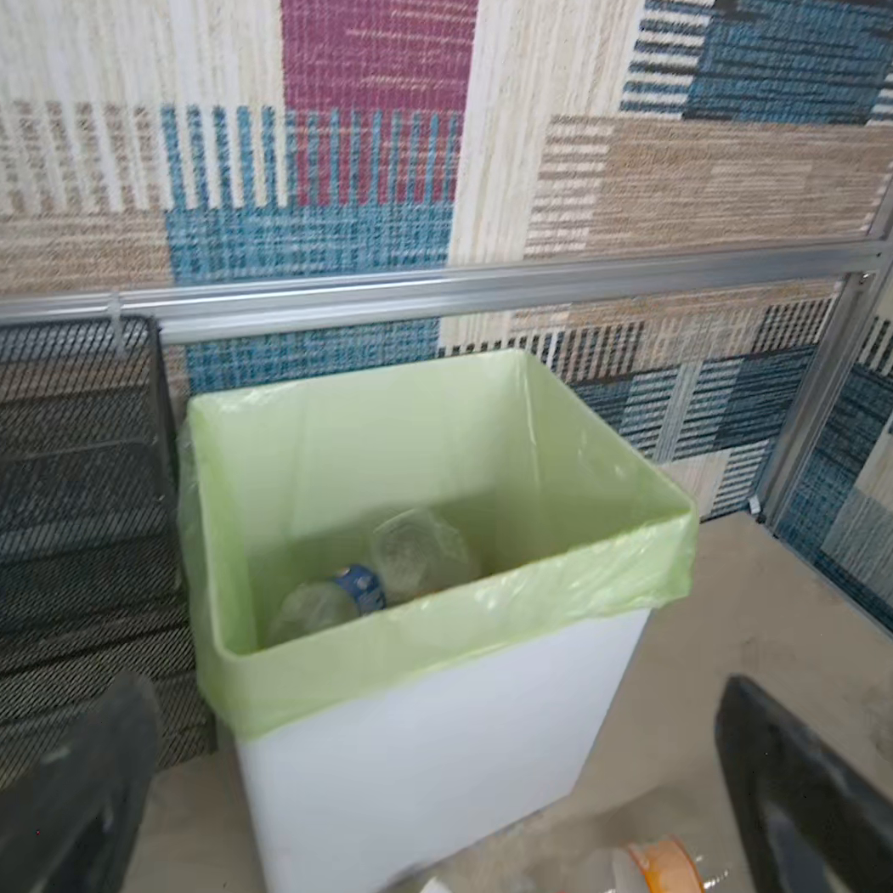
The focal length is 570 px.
end effector centering move for the bin at pixel (x=414, y=723)	10 mm to the left, 228 mm down.
jaw tips to the bin at pixel (x=414, y=723) forward along the approach axis	149 mm.
